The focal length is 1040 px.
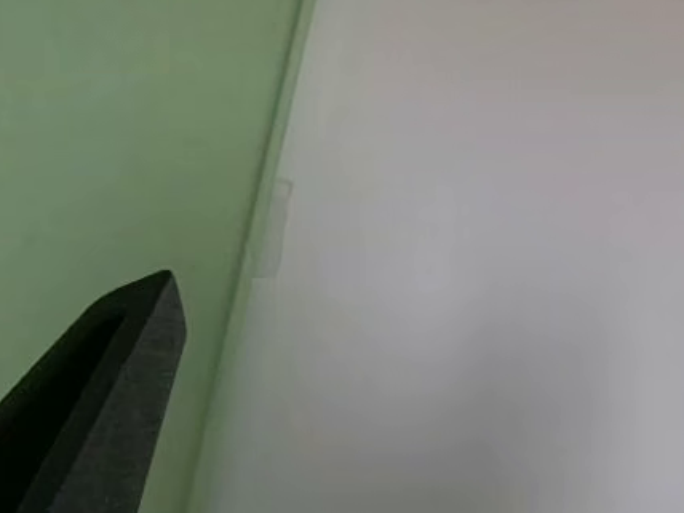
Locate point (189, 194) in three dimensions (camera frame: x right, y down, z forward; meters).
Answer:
(-0.042, -0.017, 0.310)

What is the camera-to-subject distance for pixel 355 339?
290 mm

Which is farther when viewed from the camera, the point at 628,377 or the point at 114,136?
the point at 114,136

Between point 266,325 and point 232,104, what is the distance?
71 millimetres

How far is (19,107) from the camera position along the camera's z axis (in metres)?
0.324

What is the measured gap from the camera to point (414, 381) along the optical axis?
284 millimetres

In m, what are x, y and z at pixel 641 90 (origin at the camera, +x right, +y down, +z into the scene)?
(0.093, -0.051, 0.317)

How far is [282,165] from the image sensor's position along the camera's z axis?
1.029 feet

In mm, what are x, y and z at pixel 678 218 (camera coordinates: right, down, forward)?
(100, -12, 299)

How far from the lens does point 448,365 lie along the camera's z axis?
0.285 m

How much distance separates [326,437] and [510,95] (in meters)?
0.120

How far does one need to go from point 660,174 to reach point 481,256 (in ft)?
0.200

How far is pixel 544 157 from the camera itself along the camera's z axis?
1.016 ft

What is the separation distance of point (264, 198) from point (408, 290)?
50mm

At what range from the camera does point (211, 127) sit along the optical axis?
319 mm

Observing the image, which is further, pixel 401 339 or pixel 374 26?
pixel 374 26

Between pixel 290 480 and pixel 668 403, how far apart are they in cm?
10.6

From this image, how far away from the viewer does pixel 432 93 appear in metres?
0.321

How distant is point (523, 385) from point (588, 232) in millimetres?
51

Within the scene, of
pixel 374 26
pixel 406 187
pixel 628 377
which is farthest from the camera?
pixel 374 26

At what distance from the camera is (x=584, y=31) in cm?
32.7

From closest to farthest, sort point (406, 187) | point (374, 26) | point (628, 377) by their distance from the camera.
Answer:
1. point (628, 377)
2. point (406, 187)
3. point (374, 26)

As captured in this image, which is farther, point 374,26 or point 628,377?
point 374,26
